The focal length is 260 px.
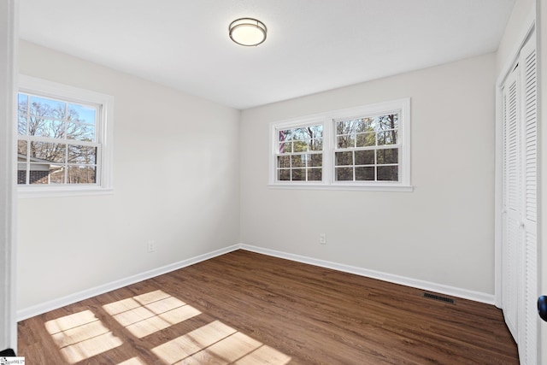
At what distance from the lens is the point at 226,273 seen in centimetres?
363

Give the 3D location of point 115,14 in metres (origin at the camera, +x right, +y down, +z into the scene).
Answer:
(-1.26, -1.34, 2.11)

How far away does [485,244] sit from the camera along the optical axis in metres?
2.77

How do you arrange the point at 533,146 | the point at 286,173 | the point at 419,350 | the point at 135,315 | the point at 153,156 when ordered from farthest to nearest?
1. the point at 286,173
2. the point at 153,156
3. the point at 135,315
4. the point at 419,350
5. the point at 533,146

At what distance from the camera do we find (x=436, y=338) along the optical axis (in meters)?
2.15

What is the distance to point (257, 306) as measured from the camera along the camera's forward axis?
8.89 ft

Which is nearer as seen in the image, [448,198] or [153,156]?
[448,198]

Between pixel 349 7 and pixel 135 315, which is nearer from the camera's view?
pixel 349 7

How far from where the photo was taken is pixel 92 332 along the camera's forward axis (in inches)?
87.7

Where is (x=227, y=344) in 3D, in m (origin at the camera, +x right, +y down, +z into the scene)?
(-0.36, 1.28, 2.10)

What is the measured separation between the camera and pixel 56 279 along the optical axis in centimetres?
267

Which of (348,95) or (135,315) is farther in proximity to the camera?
(348,95)

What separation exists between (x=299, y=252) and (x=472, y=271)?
2173mm

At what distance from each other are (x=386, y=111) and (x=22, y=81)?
3900 mm

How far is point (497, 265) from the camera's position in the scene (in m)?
2.65

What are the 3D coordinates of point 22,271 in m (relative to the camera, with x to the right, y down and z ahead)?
(-2.34, 0.83, 2.46)

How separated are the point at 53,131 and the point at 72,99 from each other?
1.27ft

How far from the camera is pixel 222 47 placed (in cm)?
262

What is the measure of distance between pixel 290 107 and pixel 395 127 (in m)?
1.65

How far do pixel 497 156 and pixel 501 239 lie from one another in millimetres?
828

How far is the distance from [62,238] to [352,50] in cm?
352

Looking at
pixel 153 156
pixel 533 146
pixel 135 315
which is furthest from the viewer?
pixel 153 156

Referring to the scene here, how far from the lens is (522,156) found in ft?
5.88
